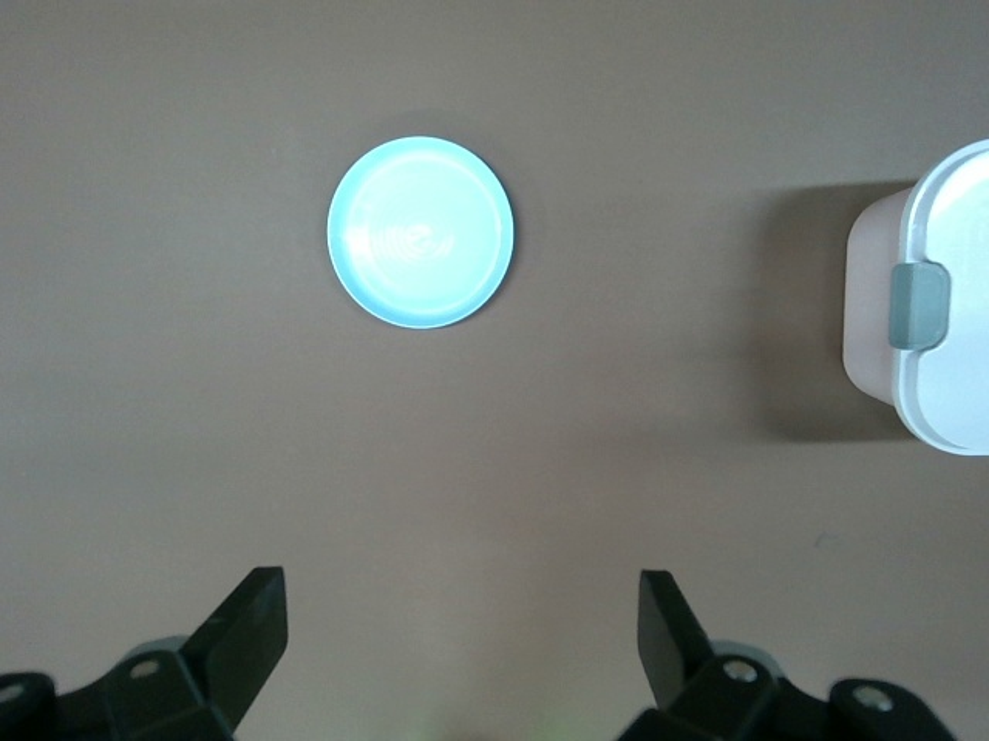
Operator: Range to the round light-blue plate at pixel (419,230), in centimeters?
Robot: About 59.9 centimeters.
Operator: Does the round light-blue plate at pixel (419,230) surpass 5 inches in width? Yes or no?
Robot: Yes.
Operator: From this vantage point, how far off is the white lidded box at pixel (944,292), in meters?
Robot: About 0.441 meters.
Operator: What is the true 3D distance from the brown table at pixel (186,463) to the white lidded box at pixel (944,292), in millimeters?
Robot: About 726 millimeters.
